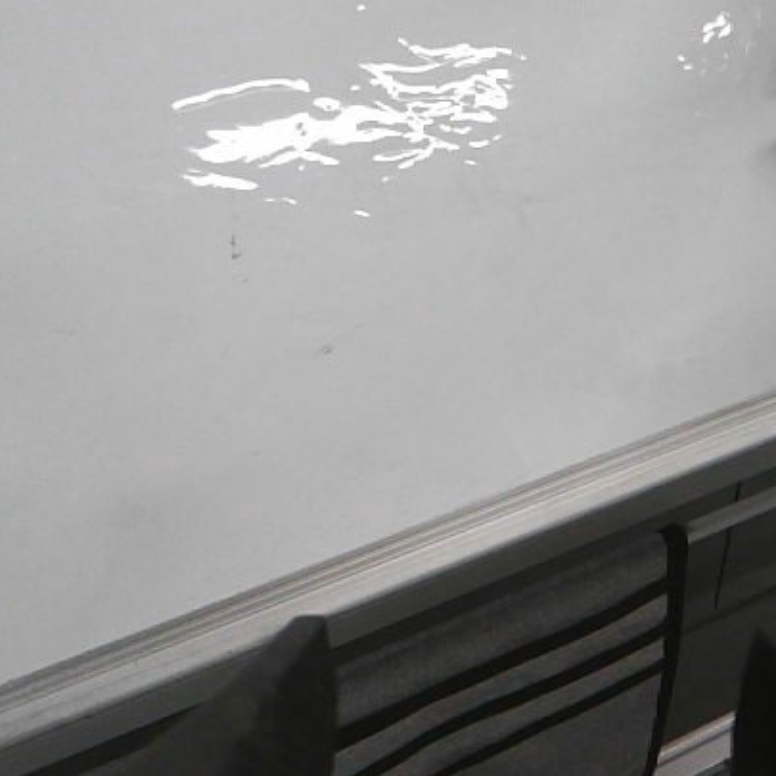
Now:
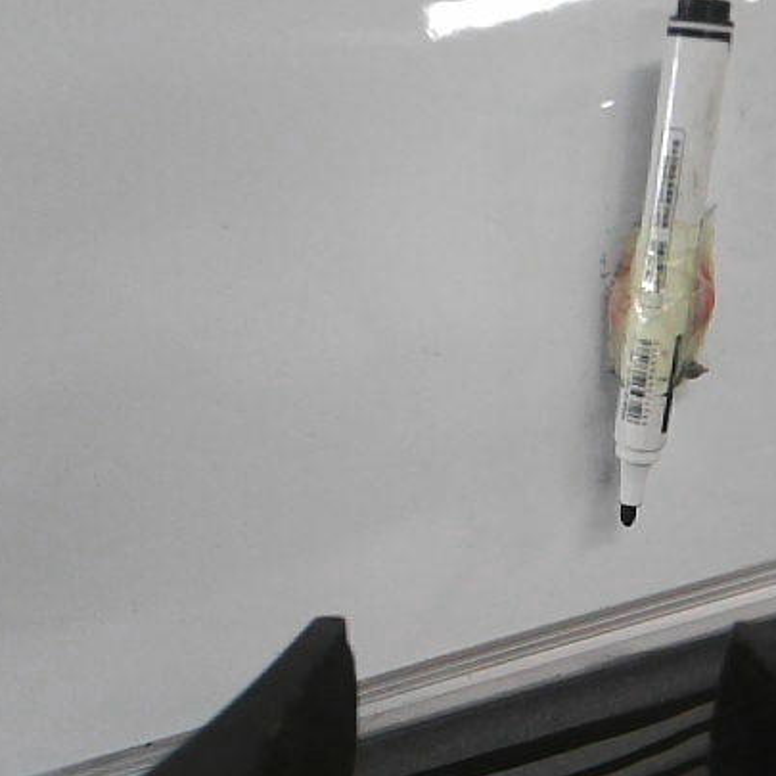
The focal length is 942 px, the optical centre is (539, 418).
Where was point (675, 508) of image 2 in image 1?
[337, 476]
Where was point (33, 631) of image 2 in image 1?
out of view
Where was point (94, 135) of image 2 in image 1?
out of view
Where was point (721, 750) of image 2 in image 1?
on the gripper
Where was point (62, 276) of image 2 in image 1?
out of view
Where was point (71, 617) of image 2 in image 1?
out of view
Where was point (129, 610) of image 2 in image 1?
out of view
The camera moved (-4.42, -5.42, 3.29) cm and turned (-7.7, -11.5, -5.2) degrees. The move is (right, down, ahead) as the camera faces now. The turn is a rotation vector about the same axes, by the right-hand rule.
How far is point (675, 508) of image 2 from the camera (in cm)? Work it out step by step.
In image 1: (337, 476)
Lens distortion: small
Without the rotation = (337, 476) rotated by (7.7, 11.5, 5.2) degrees = (530, 339)
Disparity in y = 339 - 508 = -169 px
Pixels from centre = 339 - 418 = -79 px
Depth = (focal length * move down - pixels from centre * move ahead) / disparity = (942 * (-5.42) - (-79) * 3.29) / (-169) = (-5105.64 - (-259.91)) / (-169) = -4845.73 / (-169) = 28.7 cm
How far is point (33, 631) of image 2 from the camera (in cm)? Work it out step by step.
In image 1: out of view, so can't triangulate
Estimated depth ~ 27.2 cm
